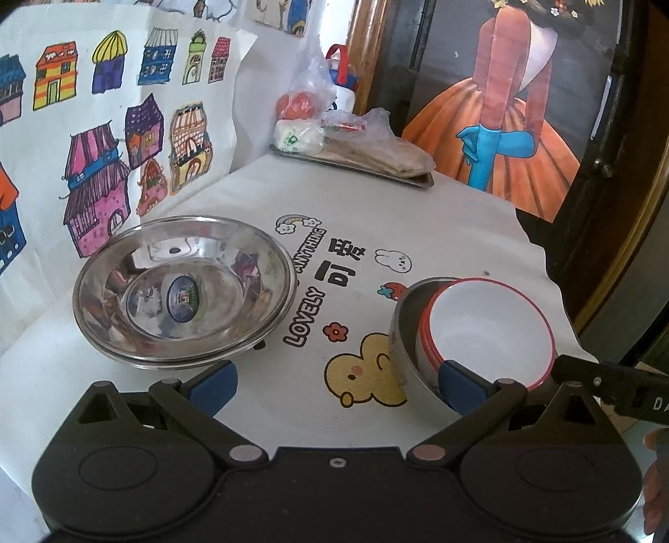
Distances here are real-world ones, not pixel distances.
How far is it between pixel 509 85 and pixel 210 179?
865 millimetres

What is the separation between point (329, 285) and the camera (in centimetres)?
27.2

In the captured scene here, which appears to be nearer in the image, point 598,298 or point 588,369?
point 588,369

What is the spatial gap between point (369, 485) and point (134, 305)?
207 mm

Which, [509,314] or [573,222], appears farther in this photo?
[573,222]

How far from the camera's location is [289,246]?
0.307 meters

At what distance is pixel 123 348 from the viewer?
5.53 inches

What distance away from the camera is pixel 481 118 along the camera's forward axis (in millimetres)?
761

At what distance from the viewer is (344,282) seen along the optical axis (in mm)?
280

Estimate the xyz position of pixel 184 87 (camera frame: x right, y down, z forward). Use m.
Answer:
(-0.166, -0.219, 0.260)

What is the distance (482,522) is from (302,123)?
56.6 cm

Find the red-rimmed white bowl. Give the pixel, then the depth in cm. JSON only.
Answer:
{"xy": [494, 330], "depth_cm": 19.0}

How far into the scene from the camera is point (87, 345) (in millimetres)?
164

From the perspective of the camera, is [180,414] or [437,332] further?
[437,332]

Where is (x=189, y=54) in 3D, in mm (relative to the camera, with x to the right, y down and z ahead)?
(-158, -250, 235)

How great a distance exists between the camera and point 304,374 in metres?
0.196

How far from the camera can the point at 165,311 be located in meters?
0.197

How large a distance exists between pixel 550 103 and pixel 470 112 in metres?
0.277
